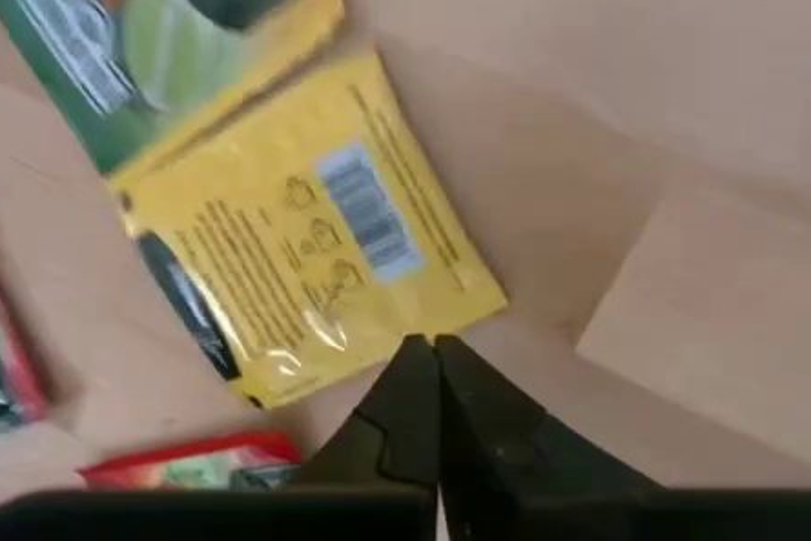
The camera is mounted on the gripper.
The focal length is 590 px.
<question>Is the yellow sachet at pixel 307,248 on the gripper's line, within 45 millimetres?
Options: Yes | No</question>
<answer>Yes</answer>
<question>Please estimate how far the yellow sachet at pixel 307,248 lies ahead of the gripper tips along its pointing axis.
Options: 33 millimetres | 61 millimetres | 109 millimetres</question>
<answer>33 millimetres</answer>
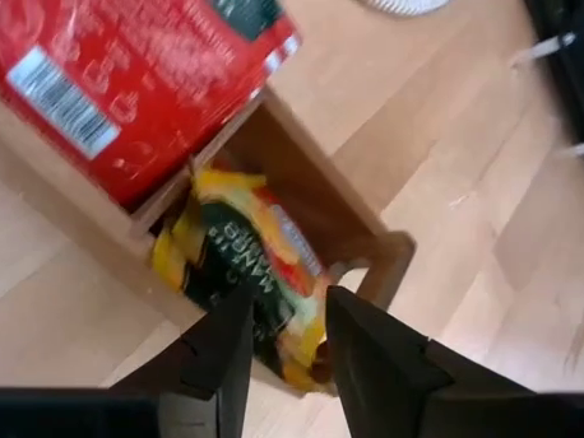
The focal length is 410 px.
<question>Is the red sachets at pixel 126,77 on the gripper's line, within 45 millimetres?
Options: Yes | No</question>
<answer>No</answer>
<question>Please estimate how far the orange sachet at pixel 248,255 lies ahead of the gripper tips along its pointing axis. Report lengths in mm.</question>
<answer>22 millimetres</answer>
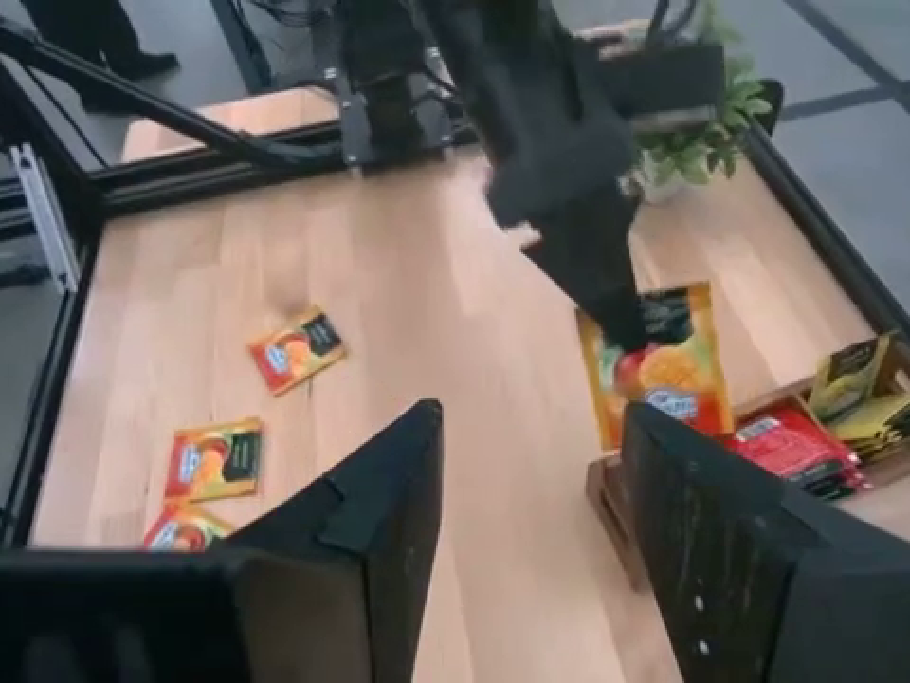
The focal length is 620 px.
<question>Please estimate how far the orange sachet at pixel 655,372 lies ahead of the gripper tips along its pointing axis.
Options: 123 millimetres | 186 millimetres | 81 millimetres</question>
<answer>186 millimetres</answer>
